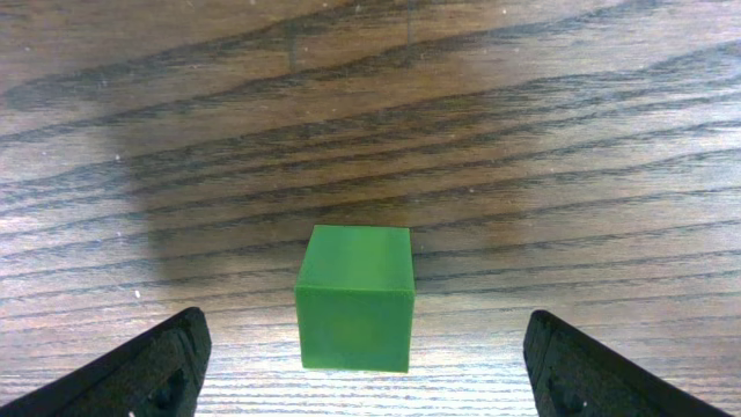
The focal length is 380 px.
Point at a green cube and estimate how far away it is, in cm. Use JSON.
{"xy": [356, 277], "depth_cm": 8.4}
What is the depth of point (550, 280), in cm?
10.9
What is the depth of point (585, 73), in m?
0.083
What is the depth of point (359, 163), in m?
0.095
